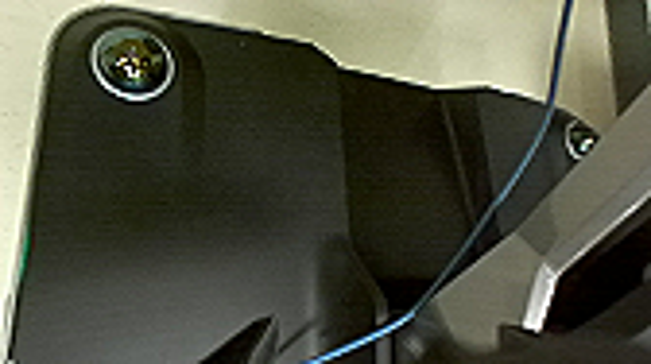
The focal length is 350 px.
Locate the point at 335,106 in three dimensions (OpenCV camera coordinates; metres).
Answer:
(0.009, -0.069, 0.322)

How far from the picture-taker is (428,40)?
79.6 centimetres

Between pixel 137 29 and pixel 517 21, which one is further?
pixel 517 21

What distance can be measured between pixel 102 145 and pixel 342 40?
21.93 inches

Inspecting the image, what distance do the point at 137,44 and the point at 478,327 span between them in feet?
0.993

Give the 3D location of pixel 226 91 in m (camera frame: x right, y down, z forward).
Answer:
(-0.080, -0.074, 0.285)

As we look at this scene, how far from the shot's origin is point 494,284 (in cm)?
21.9

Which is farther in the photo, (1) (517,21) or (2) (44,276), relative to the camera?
(1) (517,21)

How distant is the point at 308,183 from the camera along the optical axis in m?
0.295

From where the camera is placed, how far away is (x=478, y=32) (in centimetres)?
86.9

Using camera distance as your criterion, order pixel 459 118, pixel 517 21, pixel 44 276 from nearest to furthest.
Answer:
1. pixel 44 276
2. pixel 459 118
3. pixel 517 21

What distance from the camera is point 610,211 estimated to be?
17.7cm

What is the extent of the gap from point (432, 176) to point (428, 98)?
0.105 meters

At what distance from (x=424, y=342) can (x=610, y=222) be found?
0.477ft

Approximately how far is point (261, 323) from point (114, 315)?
161 mm

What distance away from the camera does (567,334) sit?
20.3 centimetres

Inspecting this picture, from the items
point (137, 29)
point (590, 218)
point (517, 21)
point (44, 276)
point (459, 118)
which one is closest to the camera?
point (590, 218)

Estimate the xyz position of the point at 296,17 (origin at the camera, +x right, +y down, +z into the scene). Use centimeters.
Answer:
(-5.4, -30.8, 65.7)

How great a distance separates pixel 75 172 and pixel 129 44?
9.8 centimetres

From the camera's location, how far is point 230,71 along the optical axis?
29.0 cm

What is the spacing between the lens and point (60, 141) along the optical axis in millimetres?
230

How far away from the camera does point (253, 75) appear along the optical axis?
297 mm

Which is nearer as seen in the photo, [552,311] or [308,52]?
[552,311]
